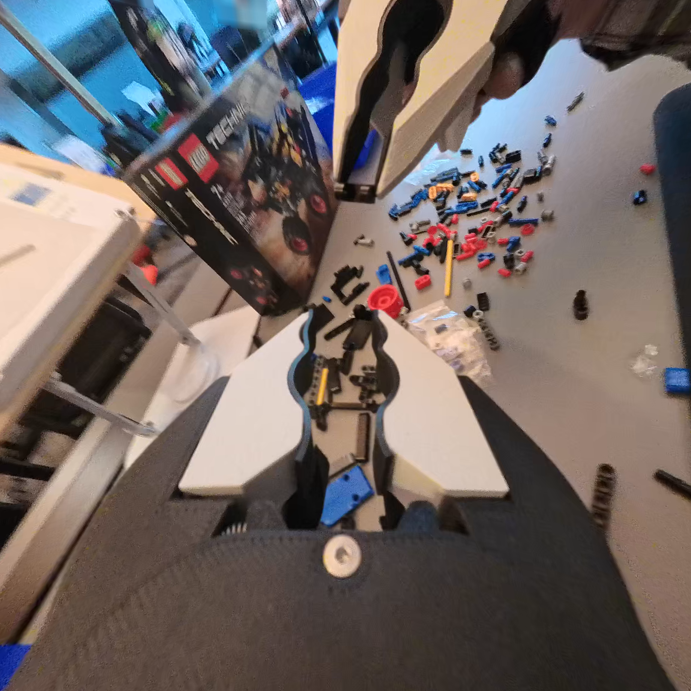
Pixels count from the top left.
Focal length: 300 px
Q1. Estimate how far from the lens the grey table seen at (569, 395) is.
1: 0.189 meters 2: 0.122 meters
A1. 1

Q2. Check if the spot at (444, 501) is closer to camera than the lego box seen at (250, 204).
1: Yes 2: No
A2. 1

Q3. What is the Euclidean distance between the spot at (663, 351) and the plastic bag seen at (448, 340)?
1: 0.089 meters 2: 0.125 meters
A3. 2

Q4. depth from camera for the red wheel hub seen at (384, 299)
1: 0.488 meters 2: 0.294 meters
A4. 2

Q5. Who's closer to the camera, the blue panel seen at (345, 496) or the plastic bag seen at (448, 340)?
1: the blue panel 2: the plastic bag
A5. 1

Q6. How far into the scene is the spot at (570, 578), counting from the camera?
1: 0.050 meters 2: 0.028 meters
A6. 1

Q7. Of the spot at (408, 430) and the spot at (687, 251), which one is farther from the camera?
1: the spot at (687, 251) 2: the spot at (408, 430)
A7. 1

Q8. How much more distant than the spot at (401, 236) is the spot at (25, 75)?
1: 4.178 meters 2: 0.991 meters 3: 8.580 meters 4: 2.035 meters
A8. 1

